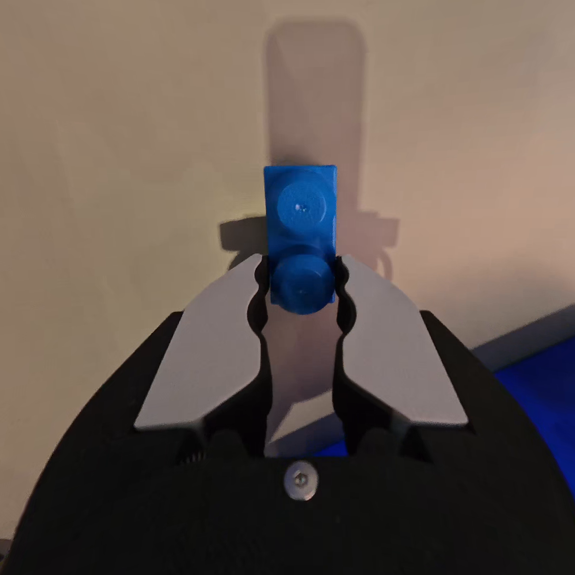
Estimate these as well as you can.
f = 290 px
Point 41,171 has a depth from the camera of 6.3 inches.
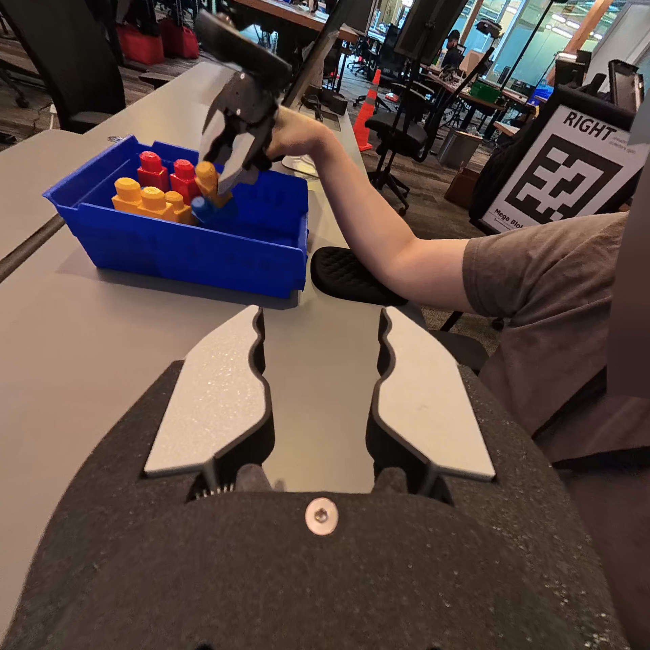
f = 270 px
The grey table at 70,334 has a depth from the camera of 12.0 inches.
